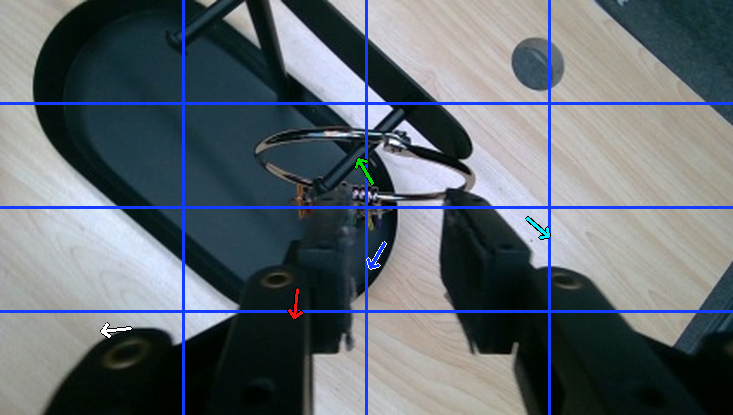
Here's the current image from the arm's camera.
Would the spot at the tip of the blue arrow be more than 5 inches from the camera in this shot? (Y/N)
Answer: Y.
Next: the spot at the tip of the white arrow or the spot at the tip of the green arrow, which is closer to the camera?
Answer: The spot at the tip of the green arrow.
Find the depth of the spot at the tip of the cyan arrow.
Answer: 12.9 inches.
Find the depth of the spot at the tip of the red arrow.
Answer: 2.5 inches.
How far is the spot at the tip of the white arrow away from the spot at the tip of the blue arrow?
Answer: 8.4 inches.
